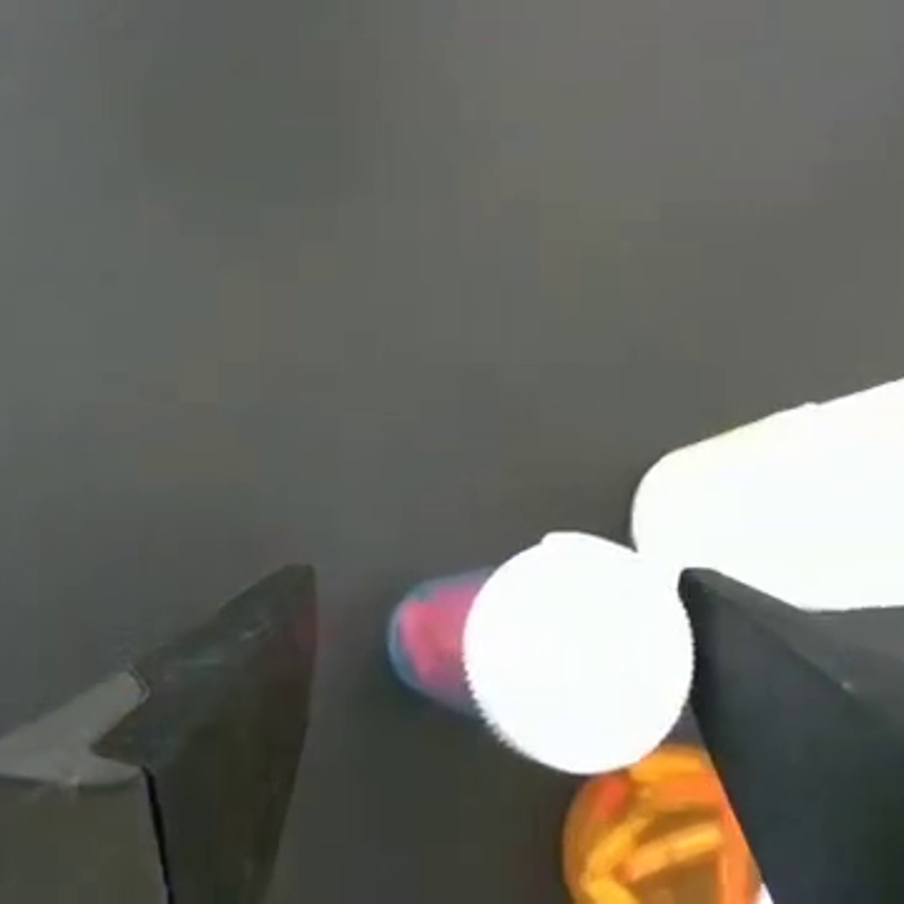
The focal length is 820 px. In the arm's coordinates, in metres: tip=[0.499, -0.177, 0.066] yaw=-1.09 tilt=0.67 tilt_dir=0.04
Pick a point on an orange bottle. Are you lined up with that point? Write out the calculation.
Orange bottle: at (671, 832)
Going straight down, the gripper lands at: (501, 601)
Offset right in the picture ≈ 0.047 m
Offset up in the picture ≈ -0.038 m
Picture right, in the arm's axes = (cos(yaw), sin(yaw)) = (cos(-1.09), sin(-1.09)) = (0.462, -0.887)
Picture up, in the arm's axes = (-sin(yaw), cos(yaw)) = (0.887, 0.462)
Move = offset right × picture right + offset up × picture up = 0.047 × (0.462, -0.887) + (-0.038) × (0.887, 0.462) = (-0.012, -0.059) m
Goal = tip + move = (0.499, -0.177) + (-0.012, -0.059) = (0.487, -0.236) m
Distance to move = √((-0.012)² + (-0.059)²) = 0.060 m
Lined up (within 0.02 m)? 0.060 ≥ 0.02, so no
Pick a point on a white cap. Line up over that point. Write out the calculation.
White cap: at (578, 656)
Going straight down, the gripper lands at: (501, 601)
Offset right in the picture ≈ 0.003 m
Offset up in the picture ≈ -0.007 m
Picture right, in the arm's axes = (cos(yaw), sin(yaw)) = (cos(-1.09), sin(-1.09)) = (0.462, -0.887)
Picture up, in the arm's axes = (-sin(yaw), cos(yaw)) = (0.887, 0.462)
Move = offset right × picture right + offset up × picture up = 0.003 × (0.462, -0.887) + (-0.007) × (0.887, 0.462) = (-0.005, -0.006) m
Goal = tip + move = (0.499, -0.177) + (-0.005, -0.006) = (0.494, -0.183) m
Distance to move = √((-0.005)² + (-0.006)²) = 0.008 m
Lined up to begin with (within 0.02 m)? 0.008 < 0.02, so yes
